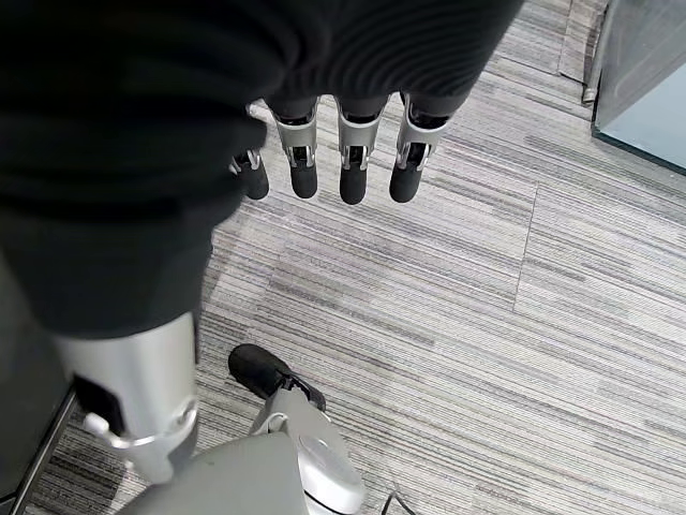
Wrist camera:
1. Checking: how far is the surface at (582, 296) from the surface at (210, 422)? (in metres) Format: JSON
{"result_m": 0.739}
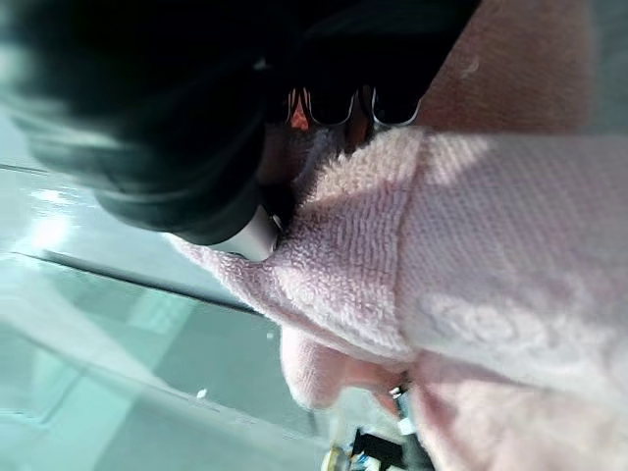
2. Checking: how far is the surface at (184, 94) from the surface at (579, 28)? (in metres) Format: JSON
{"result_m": 0.109}
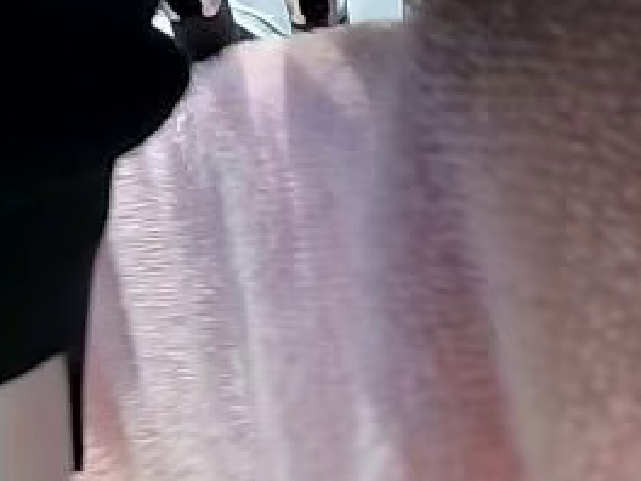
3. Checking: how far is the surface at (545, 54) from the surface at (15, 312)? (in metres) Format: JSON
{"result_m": 0.070}
